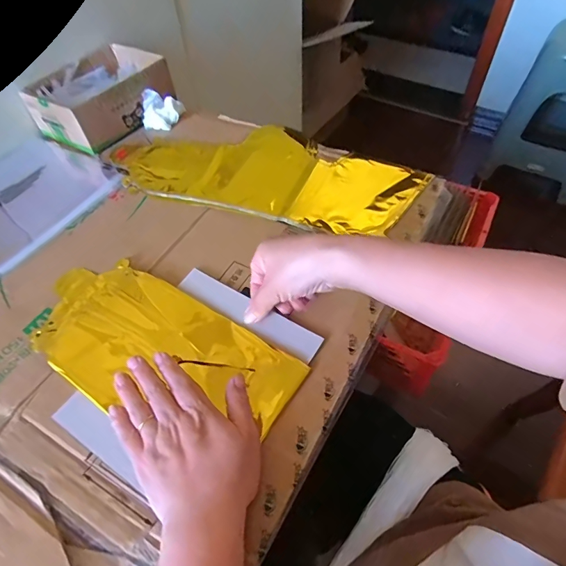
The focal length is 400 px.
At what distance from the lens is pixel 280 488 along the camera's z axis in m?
0.31

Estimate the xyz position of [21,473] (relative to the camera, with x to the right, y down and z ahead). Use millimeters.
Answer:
(-215, 156, 326)

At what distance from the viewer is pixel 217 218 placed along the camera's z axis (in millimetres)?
482

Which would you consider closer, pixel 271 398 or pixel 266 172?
pixel 271 398

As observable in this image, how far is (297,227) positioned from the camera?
47.5 centimetres

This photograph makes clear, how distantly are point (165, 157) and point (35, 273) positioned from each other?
23.2 cm

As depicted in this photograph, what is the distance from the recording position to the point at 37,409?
35.5cm

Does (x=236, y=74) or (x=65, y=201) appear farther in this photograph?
(x=236, y=74)

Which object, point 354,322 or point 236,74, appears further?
point 236,74

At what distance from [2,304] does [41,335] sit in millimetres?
72

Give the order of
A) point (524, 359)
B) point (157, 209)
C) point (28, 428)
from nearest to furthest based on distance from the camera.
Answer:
point (524, 359) → point (28, 428) → point (157, 209)

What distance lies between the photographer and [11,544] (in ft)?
0.97

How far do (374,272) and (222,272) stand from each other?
19.4 centimetres

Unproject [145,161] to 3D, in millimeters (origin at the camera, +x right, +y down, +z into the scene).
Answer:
(-194, -172, 563)

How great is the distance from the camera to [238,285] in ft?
1.43

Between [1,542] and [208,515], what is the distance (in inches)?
6.57

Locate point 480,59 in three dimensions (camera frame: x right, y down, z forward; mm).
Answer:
(963, -1088, 1937)

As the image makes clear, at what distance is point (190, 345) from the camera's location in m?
0.38

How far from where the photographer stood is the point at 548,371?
289 millimetres

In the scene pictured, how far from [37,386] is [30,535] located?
0.12m

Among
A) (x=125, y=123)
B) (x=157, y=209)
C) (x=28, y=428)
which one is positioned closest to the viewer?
(x=28, y=428)

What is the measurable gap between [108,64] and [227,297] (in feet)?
1.70

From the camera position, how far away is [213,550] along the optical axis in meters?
0.25
